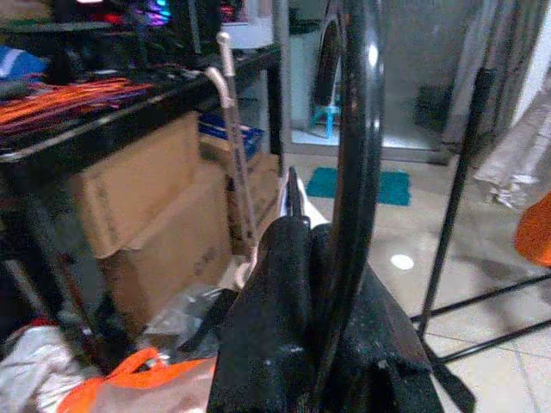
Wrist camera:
distance from the surface at (48, 31) to the surface at (205, 232) in centimeters? Answer in a sentence.
The distance separating the surface at (48, 31) and the surface at (205, 232) is roughly 64.4cm.
The surface at (490, 312) closer than 73cm to the lens? Reply YES or NO.
NO
Estimate the extra distance from the camera to the surface at (48, 31) compared with the surface at (43, 143). (Unit: centimeters) Answer in a sentence.
From the viewpoint, the surface at (48, 31) is farther than the surface at (43, 143) by approximately 28.8cm.
So how far away from us is the surface at (205, 232) in this picture in centimeters? Answer in a sentence.
The surface at (205, 232) lies at roughly 106.2cm from the camera.
What depth would a depth sensor at the camera report for the surface at (505, 165) in centimeters? Answer in a sentence.
The depth of the surface at (505, 165) is 90.5cm.
Please verify whether the lens is less than 80cm from the surface at (134, 19). Reply YES or NO.
NO
What's the depth to the surface at (95, 25) in centimeters? Answer in a sentence.
The estimated depth of the surface at (95, 25) from the camera is 91.5cm.
